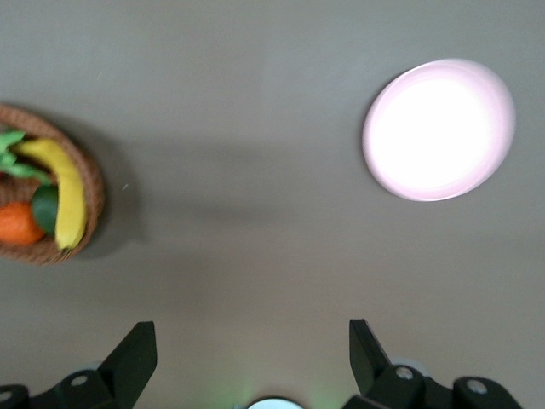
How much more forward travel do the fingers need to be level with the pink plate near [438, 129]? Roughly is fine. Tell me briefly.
33 cm in the pointing direction.

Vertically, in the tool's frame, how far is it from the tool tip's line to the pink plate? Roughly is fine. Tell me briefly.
Move 13 cm up.

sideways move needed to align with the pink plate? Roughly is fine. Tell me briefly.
Around 26 cm to the right.

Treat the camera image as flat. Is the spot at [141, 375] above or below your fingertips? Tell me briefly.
The spot at [141, 375] appears below the fingertips in the camera image.

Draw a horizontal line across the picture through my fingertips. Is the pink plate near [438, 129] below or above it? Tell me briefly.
The pink plate near [438, 129] appears above the fingertips in the picture.

